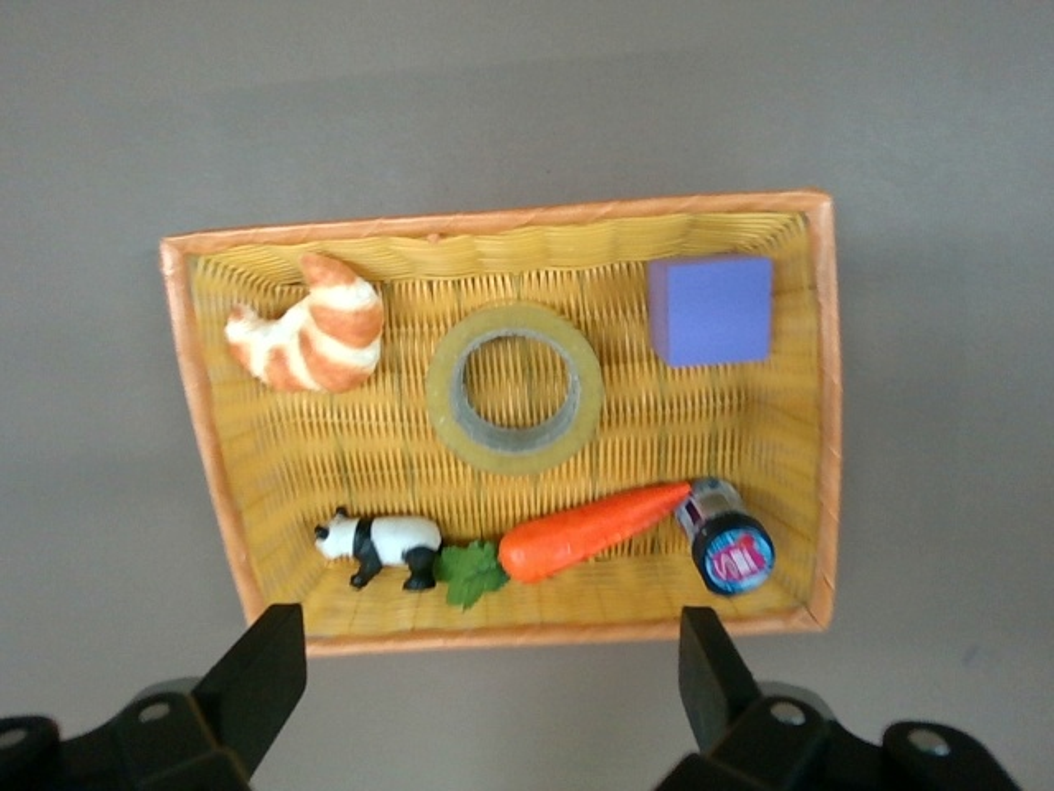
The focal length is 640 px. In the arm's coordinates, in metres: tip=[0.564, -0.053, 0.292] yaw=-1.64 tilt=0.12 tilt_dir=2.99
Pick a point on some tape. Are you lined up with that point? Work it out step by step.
Tape: at (496, 449)
Going straight down, the gripper lands at: (521, 404)
Offset right in the picture ≈ -0.016 m
Offset up in the picture ≈ -0.019 m
Picture right, in the arm's axes = (cos(yaw), sin(yaw)) = (cos(-1.64), sin(-1.64)) = (-0.069, -0.998)
Picture up, in the arm's axes = (-sin(yaw), cos(yaw)) = (0.998, -0.069)
Move = offset right × picture right + offset up × picture up = -0.016 × (-0.069, -0.998) + (-0.019) × (0.998, -0.069) = (-0.018, 0.017) m
Goal = tip + move = (0.564, -0.053) + (-0.018, 0.017) = (0.546, -0.036) m
Distance to move = √((-0.018)² + 0.017²) = 0.025 m
Lined up (within 0.02 m)? 0.025 ≥ 0.02, so no
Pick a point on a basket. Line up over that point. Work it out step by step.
Basket: at (287, 457)
Going straight down, the gripper lands at: (521, 404)
Offset right in the picture ≈ -0.170 m
Offset up in the picture ≈ -0.034 m
Picture right, in the arm's axes = (cos(yaw), sin(yaw)) = (cos(-1.64), sin(-1.64)) = (-0.069, -0.998)
Picture up, in the arm's axes = (-sin(yaw), cos(yaw)) = (0.998, -0.069)
Move = offset right × picture right + offset up × picture up = -0.170 × (-0.069, -0.998) + (-0.034) × (0.998, -0.069) = (-0.022, 0.172) m
Goal = tip + move = (0.564, -0.053) + (-0.022, 0.172) = (0.542, 0.119) m
Distance to move = √((-0.022)² + 0.172²) = 0.173 m
Lined up before moving (within 0.02 m)? 0.173 ≥ 0.02, so no
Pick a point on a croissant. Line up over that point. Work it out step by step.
Croissant: at (323, 346)
Going straight down, the gripper lands at: (521, 404)
Offset right in the picture ≈ -0.121 m
Offset up in the picture ≈ 0.051 m
Picture right, in the arm's axes = (cos(yaw), sin(yaw)) = (cos(-1.64), sin(-1.64)) = (-0.069, -0.998)
Picture up, in the arm's axes = (-sin(yaw), cos(yaw)) = (0.998, -0.069)
Move = offset right × picture right + offset up × picture up = -0.121 × (-0.069, -0.998) + 0.051 × (0.998, -0.069) = (0.059, 0.117) m
Goal = tip + move = (0.564, -0.053) + (0.059, 0.117) = (0.623, 0.064) m
Distance to move = √(0.059² + 0.117²) = 0.131 m
Lined up before moving (within 0.02 m)? 0.131 ≥ 0.02, so no
